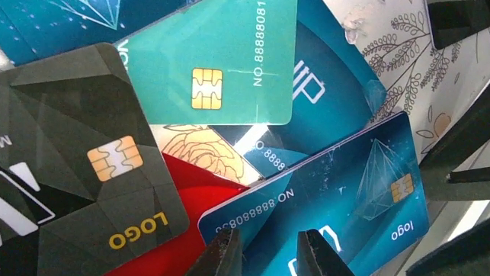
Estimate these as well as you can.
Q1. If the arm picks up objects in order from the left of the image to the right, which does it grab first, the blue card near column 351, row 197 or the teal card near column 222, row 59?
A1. The teal card

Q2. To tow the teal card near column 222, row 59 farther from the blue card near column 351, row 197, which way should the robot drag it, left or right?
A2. Left

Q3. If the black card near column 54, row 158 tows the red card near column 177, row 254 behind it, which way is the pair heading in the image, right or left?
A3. Left

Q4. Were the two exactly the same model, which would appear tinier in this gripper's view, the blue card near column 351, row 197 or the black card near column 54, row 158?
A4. The blue card

